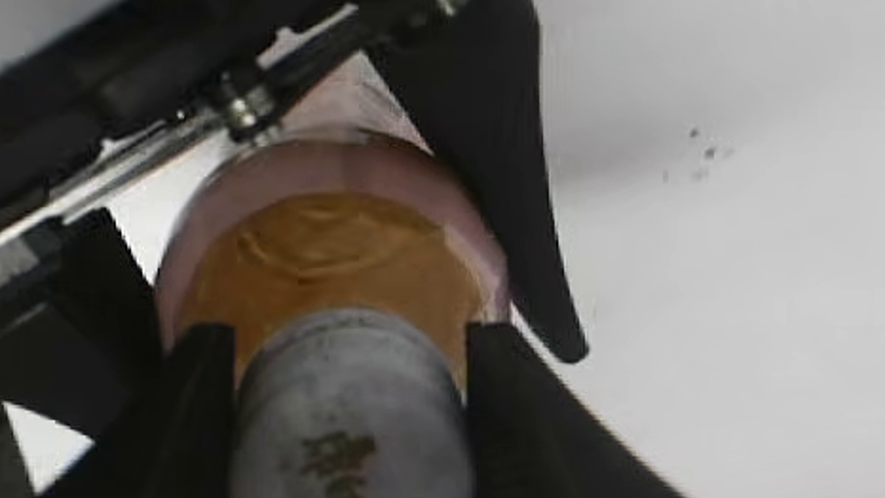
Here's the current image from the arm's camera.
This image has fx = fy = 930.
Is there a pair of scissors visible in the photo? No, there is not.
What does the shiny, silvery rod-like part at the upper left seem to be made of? It seems to be made of metal.
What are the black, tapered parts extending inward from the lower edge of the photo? Gripper fingers
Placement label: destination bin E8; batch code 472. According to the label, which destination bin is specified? Bin E8
